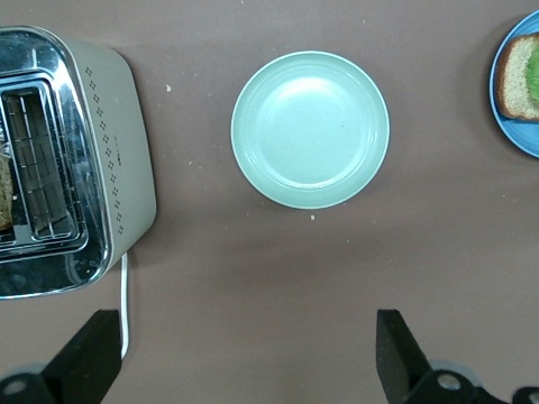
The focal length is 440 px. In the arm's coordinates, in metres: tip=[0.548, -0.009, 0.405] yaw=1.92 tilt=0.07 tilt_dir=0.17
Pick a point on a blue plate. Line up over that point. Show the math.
Blue plate: at (310, 118)
Spot straight below the gripper: (273, 153)
Error right in the image ~ 0.048 m
Error up in the image ~ 0.045 m
Image right, in the arm's axes = (cos(yaw), sin(yaw)) = (cos(1.92), sin(1.92)) = (-0.342, 0.940)
Image up, in the arm's axes = (-sin(yaw), cos(yaw)) = (-0.940, -0.342)
Move = error right * image right + error up * image up = 0.048 * (-0.342, 0.940) + 0.045 * (-0.940, -0.342) = (-0.059, 0.030) m
New position = tip + move = (0.548, -0.009) + (-0.059, 0.030) = (0.489, 0.021) m
Length of the move = sqrt((-0.059)**2 + 0.030**2) = 0.066 m
Lined up before moving (within 0.02 m)? 0.066 >= 0.02, so no
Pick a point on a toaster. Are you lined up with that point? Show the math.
Toaster: at (57, 101)
Spot straight below the gripper: (273, 153)
Error right in the image ~ -0.185 m
Error up in the image ~ 0.078 m
Image right, in the arm's axes = (cos(yaw), sin(yaw)) = (cos(1.92), sin(1.92)) = (-0.342, 0.940)
Image up, in the arm's axes = (-sin(yaw), cos(yaw)) = (-0.940, -0.342)
Move = error right * image right + error up * image up = -0.185 * (-0.342, 0.940) + 0.078 * (-0.940, -0.342) = (-0.010, -0.201) m
New position = tip + move = (0.548, -0.009) + (-0.010, -0.201) = (0.538, -0.210) m
Length of the move = sqrt((-0.010)**2 + (-0.201)**2) = 0.201 m
Lined up (within 0.02 m)? 0.201 >= 0.02, so no
